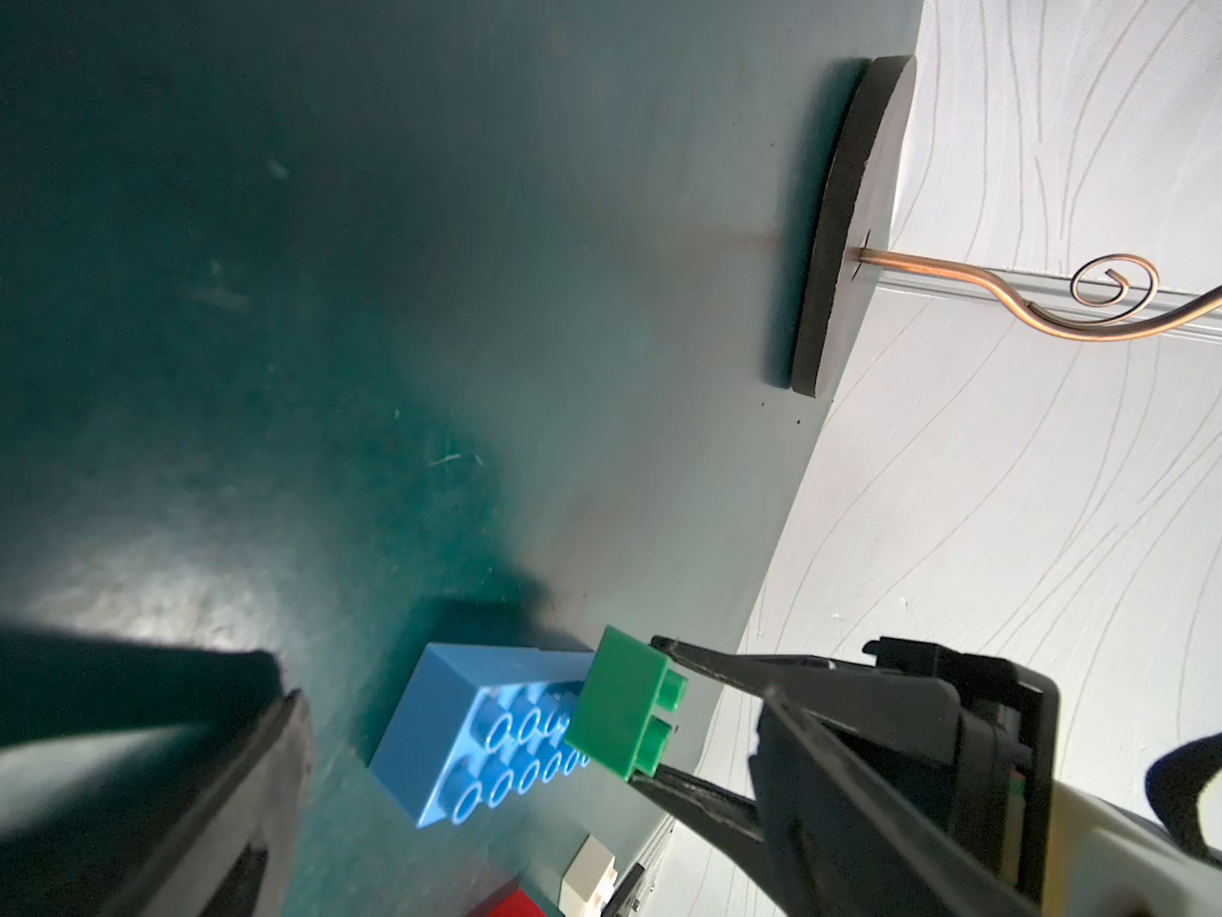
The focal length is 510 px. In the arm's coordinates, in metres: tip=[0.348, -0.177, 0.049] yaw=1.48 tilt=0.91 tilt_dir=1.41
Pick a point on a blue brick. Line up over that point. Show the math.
Blue brick: pixel (473, 746)
Where the gripper would land: (403, 632)
Error right in the image ≈ 0.002 m
Error up in the image ≈ -0.027 m
Image right, in the arm's axes = (cos(yaw), sin(yaw)) = (cos(1.48), sin(1.48)) = (0.091, 0.996)
Image up, in the arm's axes = (-sin(yaw), cos(yaw)) = (-0.996, 0.091)
Move = error right × image right + error up × image up = 0.002 × (0.091, 0.996) + (-0.027) × (-0.996, 0.091) = (0.027, 0.000) m
Target = tip + move = (0.348, -0.177) + (0.027, 0.000) = (0.375, -0.177) m
Length of the move = √(0.027² + 0.000²) = 0.027 m
Lined up before the move (within 0.02 m)? 0.027 ≥ 0.02, so no
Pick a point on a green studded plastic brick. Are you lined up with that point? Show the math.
Green studded plastic brick: pixel (615, 730)
Where the gripper would land: (403, 632)
Error right in the image ≈ 0.034 m
Error up in the image ≈ -0.040 m
Image right, in the arm's axes = (cos(yaw), sin(yaw)) = (cos(1.48), sin(1.48)) = (0.091, 0.996)
Image up, in the arm's axes = (-sin(yaw), cos(yaw)) = (-0.996, 0.091)
Move = error right × image right + error up × image up = 0.034 × (0.091, 0.996) + (-0.040) × (-0.996, 0.091) = (0.043, 0.030) m
Target = tip + move = (0.348, -0.177) + (0.043, 0.030) = (0.391, -0.147) m
Length of the move = √(0.043² + 0.030²) = 0.052 m
Lined up (within 0.02 m)? 0.052 ≥ 0.02, so no
